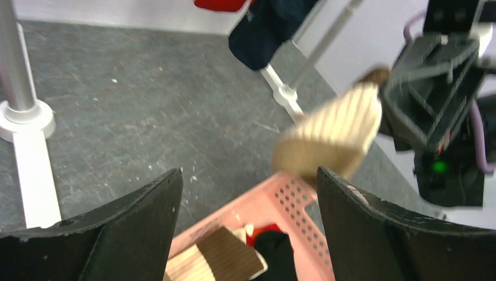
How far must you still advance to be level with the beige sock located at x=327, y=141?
about 1.2 inches

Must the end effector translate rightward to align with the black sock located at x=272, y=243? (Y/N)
Y

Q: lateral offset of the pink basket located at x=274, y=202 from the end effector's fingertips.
right by 1.7 inches

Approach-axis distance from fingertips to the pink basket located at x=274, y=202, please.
about 4.6 inches

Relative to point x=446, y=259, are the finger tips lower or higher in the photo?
higher

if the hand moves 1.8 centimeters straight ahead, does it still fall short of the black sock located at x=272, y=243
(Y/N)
Y

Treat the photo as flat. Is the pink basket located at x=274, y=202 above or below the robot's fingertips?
below

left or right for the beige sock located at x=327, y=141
right

